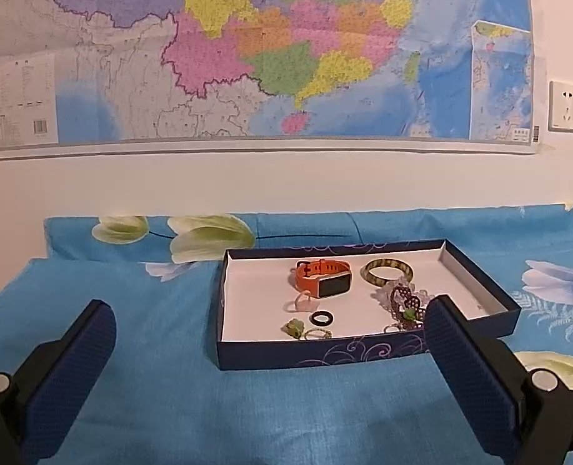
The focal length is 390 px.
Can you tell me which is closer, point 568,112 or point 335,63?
point 335,63

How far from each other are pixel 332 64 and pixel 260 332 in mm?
361

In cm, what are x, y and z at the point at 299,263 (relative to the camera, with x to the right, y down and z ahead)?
(1.6, 3.7, 47.0)

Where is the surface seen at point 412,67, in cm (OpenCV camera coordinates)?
(18.5, -23.4, 49.8)

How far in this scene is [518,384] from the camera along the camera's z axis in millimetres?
69

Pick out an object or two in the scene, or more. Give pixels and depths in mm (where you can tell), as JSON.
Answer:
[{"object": "black ring", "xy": [322, 319]}, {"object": "purple bead bracelet", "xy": [409, 304]}, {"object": "shallow dark blue box", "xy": [315, 356], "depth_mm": 318}, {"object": "orange smartwatch", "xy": [325, 279], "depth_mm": 419}, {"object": "blue flowered cloth", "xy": [240, 446], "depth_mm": 240}, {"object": "green-yellow bangle", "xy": [387, 271]}]

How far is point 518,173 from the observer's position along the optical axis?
0.573 m

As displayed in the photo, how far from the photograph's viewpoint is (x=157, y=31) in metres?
0.456

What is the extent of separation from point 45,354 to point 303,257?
1.368ft

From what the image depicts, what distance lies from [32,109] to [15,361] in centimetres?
39.4

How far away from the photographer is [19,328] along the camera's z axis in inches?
12.82

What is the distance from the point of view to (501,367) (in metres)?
0.075

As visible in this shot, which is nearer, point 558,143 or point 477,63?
point 477,63

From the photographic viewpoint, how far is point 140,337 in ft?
1.134

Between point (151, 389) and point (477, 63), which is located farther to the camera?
point (477, 63)

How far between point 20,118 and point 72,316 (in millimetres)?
344

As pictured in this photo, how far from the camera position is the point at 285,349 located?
0.312 m

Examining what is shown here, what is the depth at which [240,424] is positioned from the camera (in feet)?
0.853
